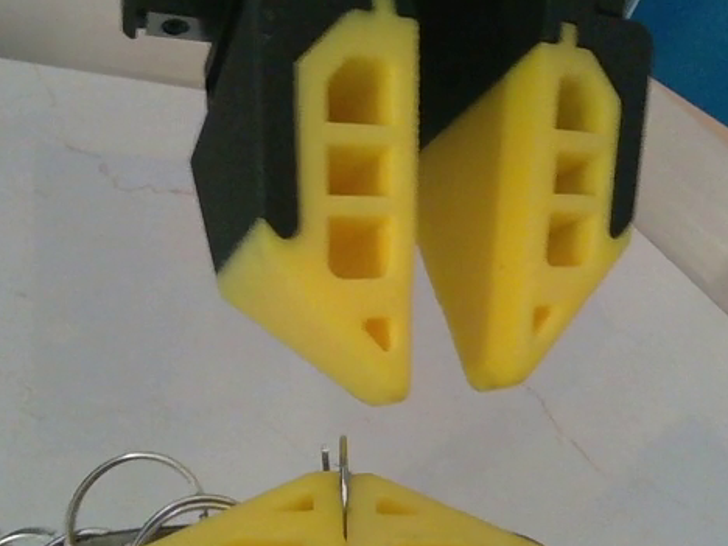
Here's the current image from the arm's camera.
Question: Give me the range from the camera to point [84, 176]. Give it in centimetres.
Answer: 44.3 cm.

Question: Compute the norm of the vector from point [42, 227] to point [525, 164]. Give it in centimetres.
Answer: 35.9 cm.

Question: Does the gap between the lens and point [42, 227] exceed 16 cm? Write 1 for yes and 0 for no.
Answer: 1

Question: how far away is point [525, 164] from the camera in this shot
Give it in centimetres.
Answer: 11.2 cm.

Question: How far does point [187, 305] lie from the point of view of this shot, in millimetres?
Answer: 372 mm.

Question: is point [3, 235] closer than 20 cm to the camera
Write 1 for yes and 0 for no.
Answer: 0

